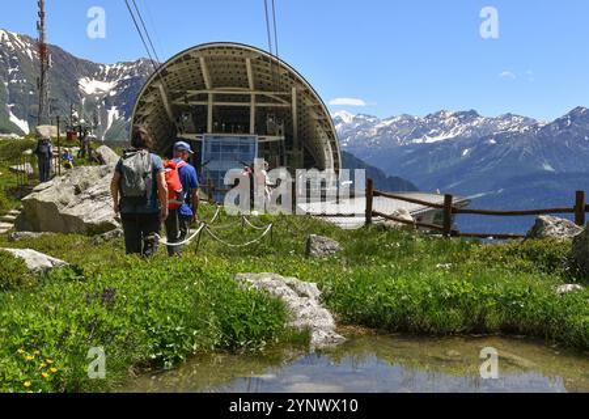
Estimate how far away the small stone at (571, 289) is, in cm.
930.5
